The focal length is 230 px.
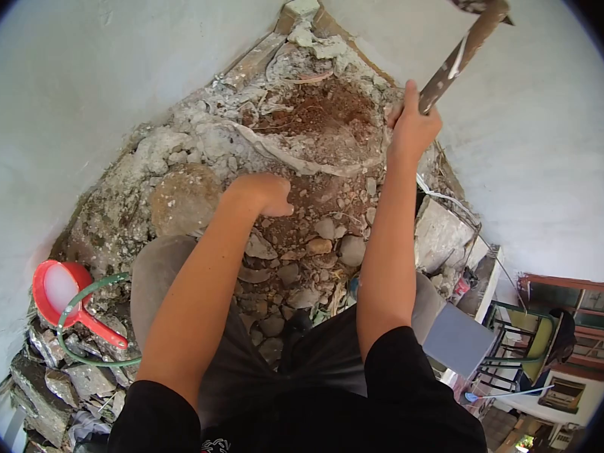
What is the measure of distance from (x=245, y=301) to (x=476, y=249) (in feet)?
3.198

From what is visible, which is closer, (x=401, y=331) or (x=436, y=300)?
(x=401, y=331)

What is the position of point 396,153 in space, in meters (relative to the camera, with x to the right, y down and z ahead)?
(0.133, -0.101, 0.295)

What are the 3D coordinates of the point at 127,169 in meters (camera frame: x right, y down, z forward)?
(-0.438, -0.148, 0.453)

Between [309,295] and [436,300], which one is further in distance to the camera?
[309,295]

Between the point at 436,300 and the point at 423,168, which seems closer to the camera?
the point at 436,300

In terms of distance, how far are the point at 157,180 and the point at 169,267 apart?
13.19 inches

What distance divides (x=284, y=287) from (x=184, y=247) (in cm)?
42.1

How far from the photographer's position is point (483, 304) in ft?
2.601

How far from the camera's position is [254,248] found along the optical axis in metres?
0.601

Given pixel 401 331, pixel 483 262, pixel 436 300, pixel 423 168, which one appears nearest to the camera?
pixel 401 331

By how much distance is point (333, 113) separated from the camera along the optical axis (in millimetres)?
658

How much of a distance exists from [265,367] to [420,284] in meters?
0.298

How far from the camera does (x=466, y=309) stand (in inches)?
32.54

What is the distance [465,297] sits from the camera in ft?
2.839

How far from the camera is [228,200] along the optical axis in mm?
261

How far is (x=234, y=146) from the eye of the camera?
1.804ft

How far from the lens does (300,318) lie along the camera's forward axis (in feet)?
2.212

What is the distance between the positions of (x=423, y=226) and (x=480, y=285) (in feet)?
1.791

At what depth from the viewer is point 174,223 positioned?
457mm

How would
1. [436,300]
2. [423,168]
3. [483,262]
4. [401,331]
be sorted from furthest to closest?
[483,262] > [423,168] > [436,300] > [401,331]

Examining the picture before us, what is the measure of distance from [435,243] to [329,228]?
0.436 metres

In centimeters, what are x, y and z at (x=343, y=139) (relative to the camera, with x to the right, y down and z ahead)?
(11.6, -24.0, 60.8)
